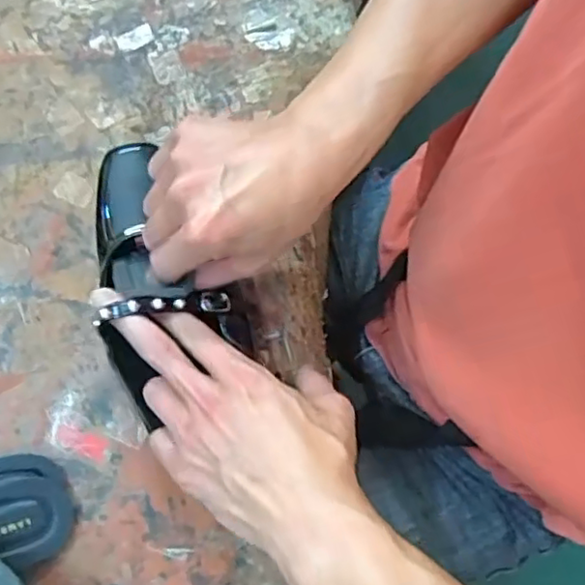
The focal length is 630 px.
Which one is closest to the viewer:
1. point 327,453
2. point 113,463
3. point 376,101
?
point 327,453

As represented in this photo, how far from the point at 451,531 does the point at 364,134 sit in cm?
30.9

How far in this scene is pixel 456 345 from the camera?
39.0 cm

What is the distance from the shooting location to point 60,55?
1.566 feet

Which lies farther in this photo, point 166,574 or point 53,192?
point 53,192

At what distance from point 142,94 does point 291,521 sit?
33.4 centimetres

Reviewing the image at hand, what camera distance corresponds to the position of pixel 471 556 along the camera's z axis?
48.8 cm

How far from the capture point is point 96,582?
373 millimetres

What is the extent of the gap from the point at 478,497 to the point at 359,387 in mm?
175

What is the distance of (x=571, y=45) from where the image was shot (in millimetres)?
294

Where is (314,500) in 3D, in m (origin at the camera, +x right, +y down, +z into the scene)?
(0.010, 0.102, 0.305)

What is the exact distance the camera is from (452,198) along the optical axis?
0.40 meters

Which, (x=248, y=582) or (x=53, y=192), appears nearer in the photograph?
(x=248, y=582)

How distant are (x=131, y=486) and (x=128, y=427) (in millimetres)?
38

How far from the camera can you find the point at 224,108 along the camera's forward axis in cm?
48.4

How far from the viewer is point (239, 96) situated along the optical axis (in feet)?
1.59

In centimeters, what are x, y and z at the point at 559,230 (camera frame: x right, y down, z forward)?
(12.2, -2.8, 30.4)

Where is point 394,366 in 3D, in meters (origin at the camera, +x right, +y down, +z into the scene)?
(0.082, 0.063, 0.528)

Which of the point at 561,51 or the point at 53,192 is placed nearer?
the point at 561,51

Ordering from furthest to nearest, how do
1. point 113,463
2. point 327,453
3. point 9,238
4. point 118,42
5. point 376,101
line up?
1. point 118,42
2. point 9,238
3. point 113,463
4. point 376,101
5. point 327,453

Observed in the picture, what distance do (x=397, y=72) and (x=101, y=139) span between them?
0.23 metres

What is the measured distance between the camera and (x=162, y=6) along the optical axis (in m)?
0.50

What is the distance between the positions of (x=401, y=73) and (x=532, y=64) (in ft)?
0.22
